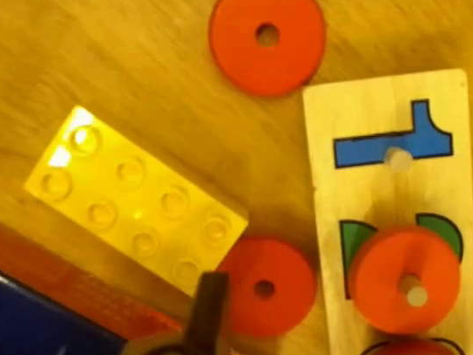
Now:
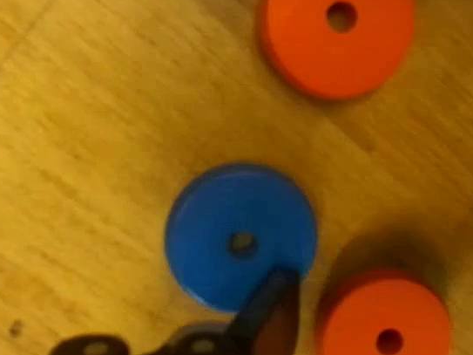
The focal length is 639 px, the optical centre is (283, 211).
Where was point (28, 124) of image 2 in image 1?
out of view
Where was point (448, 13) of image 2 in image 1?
out of view
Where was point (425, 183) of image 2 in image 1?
out of view
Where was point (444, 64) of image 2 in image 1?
out of view
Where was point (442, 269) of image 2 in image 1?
out of view
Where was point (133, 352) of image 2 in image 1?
out of view
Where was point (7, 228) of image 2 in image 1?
out of view
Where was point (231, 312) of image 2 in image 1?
on the gripper
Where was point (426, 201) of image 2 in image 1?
out of view
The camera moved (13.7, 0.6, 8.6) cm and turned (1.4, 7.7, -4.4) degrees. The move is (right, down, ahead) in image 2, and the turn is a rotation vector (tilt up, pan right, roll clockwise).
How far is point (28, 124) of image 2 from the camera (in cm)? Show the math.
Same point in image 1: out of view, so can't triangulate
Depth by eye ≈ 14.7 cm
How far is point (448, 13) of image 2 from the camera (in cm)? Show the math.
Same point in image 1: out of view, so can't triangulate
Depth by eye ≈ 15.8 cm
